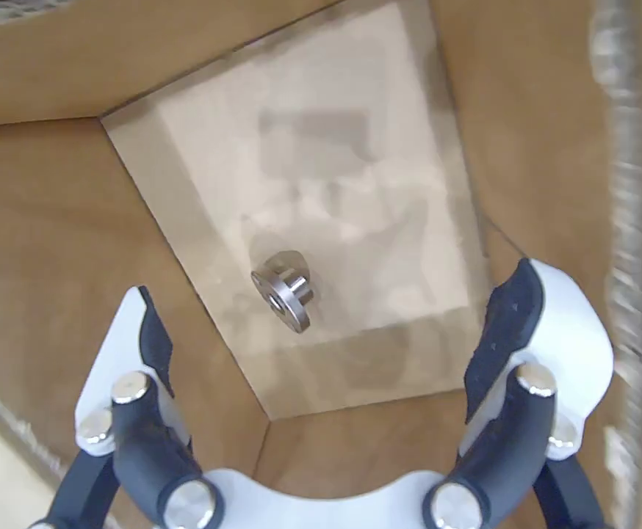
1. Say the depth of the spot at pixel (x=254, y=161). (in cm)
Somewhere near 23.3 cm.
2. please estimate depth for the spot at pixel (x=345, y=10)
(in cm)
Its depth is about 18.8 cm.
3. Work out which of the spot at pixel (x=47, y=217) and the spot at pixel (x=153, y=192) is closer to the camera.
Closer: the spot at pixel (x=47, y=217)
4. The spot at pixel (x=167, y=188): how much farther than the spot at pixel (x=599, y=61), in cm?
Something like 18.4 cm.
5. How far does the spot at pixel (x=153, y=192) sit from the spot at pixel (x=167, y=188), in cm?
Straight line: 1.2 cm.
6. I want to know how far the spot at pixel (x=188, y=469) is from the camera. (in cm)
The depth is 6.6 cm.
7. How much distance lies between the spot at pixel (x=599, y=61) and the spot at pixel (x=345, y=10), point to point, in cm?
Somewhere around 16.2 cm.
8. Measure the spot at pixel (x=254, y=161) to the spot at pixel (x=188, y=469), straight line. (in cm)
Looks like 19.8 cm.
